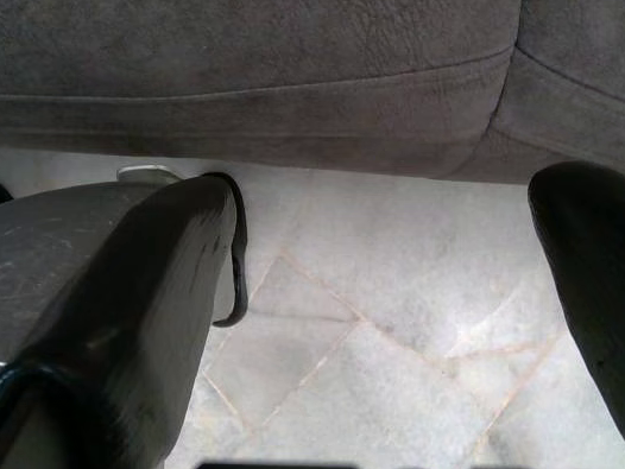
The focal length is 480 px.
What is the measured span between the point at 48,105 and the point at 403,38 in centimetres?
16.7

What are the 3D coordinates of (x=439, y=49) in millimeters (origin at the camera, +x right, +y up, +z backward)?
(57, 84, -212)

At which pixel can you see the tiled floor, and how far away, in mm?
[379,372], 650 mm

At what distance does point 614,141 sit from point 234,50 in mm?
207

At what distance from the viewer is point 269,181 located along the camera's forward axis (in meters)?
0.60

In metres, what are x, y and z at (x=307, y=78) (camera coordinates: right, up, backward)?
(-0.003, 0.071, -0.215)

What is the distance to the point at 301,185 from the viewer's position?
60.9cm

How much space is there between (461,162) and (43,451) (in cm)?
26.3

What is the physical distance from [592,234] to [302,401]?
60.8 centimetres

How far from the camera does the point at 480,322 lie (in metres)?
0.65

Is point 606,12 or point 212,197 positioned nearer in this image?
point 212,197

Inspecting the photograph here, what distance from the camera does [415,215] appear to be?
0.63 metres

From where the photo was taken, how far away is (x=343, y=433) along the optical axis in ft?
2.15

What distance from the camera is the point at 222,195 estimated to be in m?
0.10

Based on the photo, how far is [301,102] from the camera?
0.23m

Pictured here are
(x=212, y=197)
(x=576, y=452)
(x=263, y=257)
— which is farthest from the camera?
(x=576, y=452)

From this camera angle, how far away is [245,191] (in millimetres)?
605

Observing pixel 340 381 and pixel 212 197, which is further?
pixel 340 381
